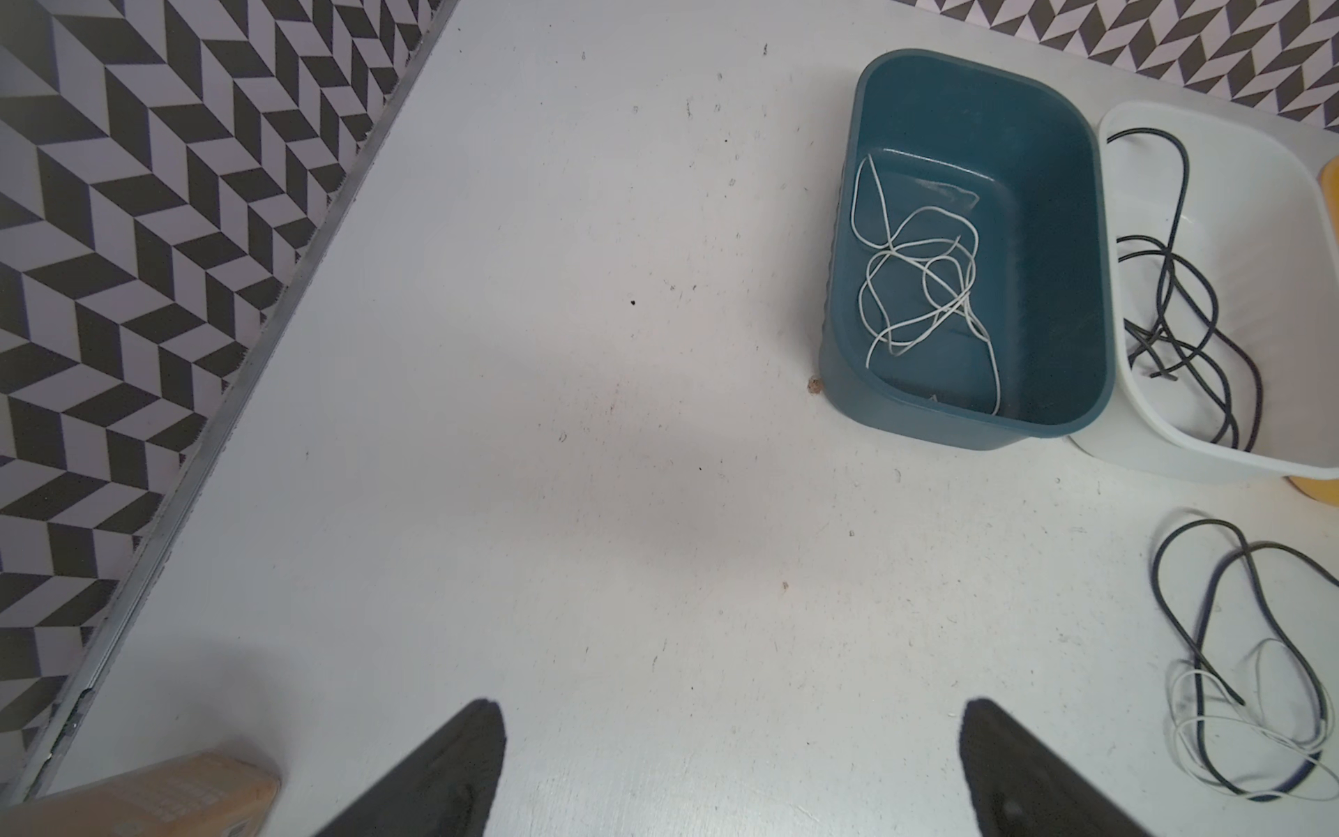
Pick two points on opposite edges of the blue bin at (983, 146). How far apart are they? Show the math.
Physical size ≈ 25.0 cm
Edges: (957, 446), (1002, 71)
Size in the image = sqrt((1002 - 957)^2 + (446 - 71)^2) = 378 px
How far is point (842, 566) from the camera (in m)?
0.283
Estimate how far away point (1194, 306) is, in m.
0.359
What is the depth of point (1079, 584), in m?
0.297
